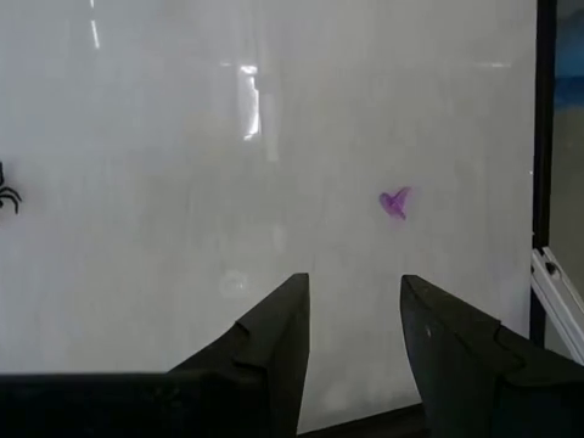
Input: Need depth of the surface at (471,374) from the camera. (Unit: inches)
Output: Close to 2.5 inches.
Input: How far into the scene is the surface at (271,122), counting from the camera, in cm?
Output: 24.1 centimetres, roughly.
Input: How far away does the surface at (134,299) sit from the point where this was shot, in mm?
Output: 241 millimetres from the camera.
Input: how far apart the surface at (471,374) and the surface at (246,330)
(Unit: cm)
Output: That's roughly 4.0 centimetres.
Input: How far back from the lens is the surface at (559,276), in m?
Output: 0.289 metres or so.
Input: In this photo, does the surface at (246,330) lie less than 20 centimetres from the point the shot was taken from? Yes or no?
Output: yes
